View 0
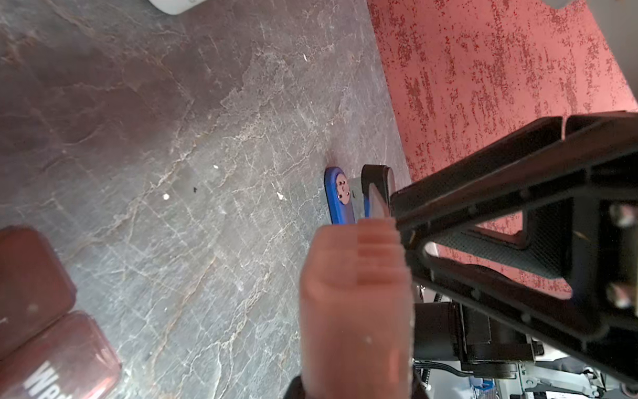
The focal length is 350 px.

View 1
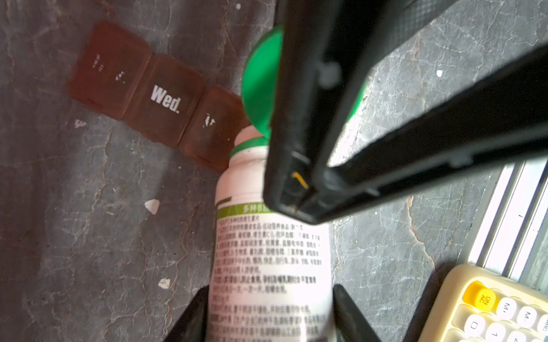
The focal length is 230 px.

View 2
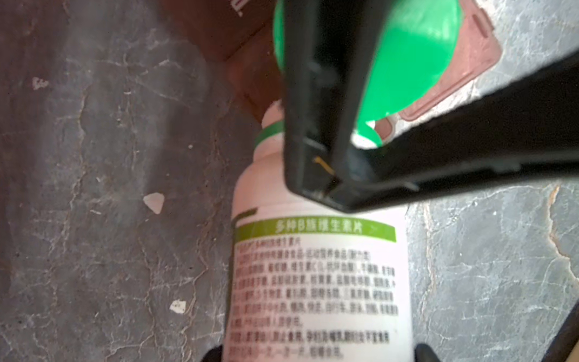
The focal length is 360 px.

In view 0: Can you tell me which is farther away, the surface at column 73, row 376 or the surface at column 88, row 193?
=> The surface at column 88, row 193
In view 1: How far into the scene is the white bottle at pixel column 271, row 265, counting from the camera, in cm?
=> Approximately 7.6 cm
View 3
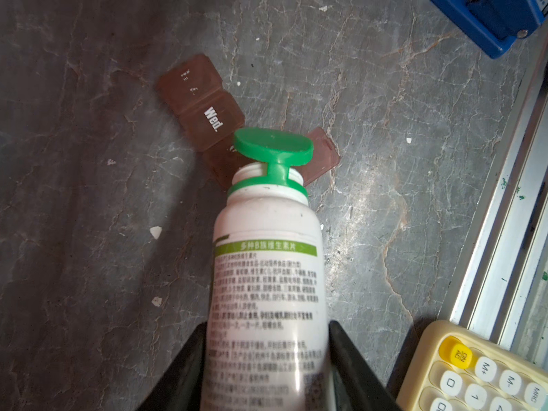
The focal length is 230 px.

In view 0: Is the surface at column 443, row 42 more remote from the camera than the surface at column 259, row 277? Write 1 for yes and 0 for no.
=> 1
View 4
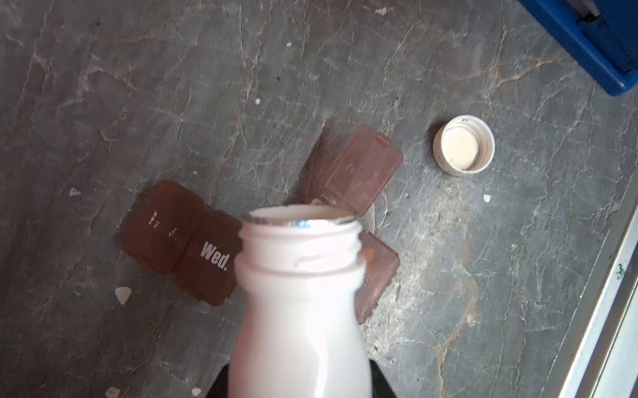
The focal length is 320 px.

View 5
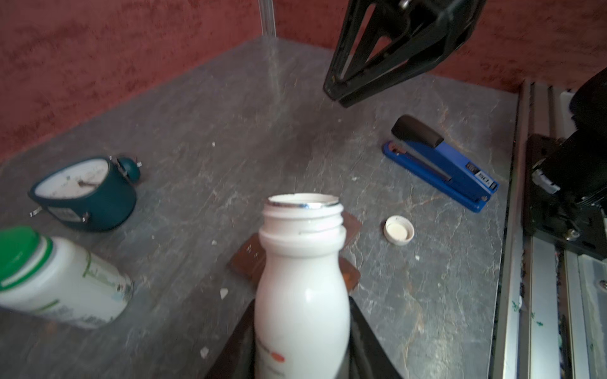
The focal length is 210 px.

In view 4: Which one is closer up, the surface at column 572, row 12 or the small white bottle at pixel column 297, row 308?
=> The small white bottle at pixel column 297, row 308
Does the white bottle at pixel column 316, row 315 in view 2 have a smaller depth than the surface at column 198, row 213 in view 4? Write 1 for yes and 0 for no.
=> 1
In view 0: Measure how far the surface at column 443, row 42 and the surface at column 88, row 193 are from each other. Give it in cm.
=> Approximately 57.6 cm
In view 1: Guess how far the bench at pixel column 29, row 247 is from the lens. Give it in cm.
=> Approximately 13.6 cm
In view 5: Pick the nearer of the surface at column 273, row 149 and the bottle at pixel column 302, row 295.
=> The bottle at pixel column 302, row 295
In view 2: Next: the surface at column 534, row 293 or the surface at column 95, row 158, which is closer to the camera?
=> The surface at column 95, row 158
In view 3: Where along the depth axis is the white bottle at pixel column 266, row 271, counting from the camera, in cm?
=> Approximately 8.0 cm
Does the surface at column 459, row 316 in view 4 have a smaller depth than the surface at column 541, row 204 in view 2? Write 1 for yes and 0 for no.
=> 0
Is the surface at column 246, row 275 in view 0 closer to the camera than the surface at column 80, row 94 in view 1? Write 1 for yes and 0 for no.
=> 0
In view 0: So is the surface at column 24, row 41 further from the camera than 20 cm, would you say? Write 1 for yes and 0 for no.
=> 0
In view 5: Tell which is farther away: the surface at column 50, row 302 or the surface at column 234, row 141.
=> The surface at column 234, row 141
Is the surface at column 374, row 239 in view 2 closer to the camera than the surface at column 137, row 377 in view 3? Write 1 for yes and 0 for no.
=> 1
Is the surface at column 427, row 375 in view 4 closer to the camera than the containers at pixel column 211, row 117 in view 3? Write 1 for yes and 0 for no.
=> 0
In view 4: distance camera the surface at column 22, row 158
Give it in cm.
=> Approximately 16.9 cm
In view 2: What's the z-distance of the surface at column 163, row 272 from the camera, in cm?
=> Approximately 17.1 cm
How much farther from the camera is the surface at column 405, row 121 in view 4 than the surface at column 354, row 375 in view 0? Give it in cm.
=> 13.8 cm
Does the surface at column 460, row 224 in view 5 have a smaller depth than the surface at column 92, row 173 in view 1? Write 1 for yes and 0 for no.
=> 0
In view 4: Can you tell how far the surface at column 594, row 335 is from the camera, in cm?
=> Approximately 20.3 cm
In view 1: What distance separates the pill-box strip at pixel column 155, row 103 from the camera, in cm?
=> Approximately 11.8 cm
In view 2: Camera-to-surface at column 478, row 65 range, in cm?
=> Approximately 12.2 cm
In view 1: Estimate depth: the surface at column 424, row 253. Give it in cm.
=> Approximately 18.9 cm
